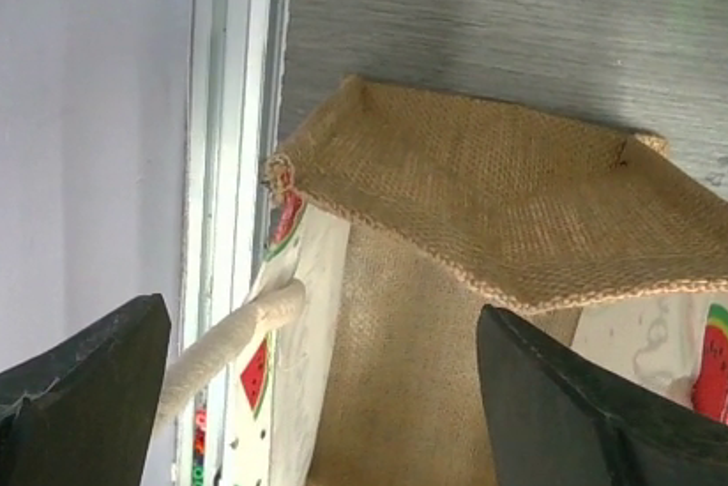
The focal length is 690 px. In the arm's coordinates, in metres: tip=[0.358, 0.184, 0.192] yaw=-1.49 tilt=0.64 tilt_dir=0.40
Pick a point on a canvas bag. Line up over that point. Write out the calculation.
Canvas bag: pixel (433, 207)
Spot straight below the gripper: (412, 166)
Gap right in the picture ≈ 0.019 m
Gap up in the picture ≈ 0.011 m (as if seen from straight overhead; perspective puts the point's pixel below the landing spot)
Picture right, in the arm's axes = (cos(yaw), sin(yaw)) = (cos(-1.49), sin(-1.49)) = (0.081, -0.997)
Picture up, in the arm's axes = (-sin(yaw), cos(yaw)) = (0.997, 0.081)
Move = gap right · picture right + gap up · picture up = 0.019 · (0.081, -0.997) + 0.011 · (0.997, 0.081) = (0.013, -0.018) m
New position = tip + move = (0.358, 0.184) + (0.013, -0.018) = (0.371, 0.166) m
Distance to move = √(0.013² + (-0.018)²) = 0.022 m
Already lined up (within 0.02 m)? 0.022 ≥ 0.02, so no
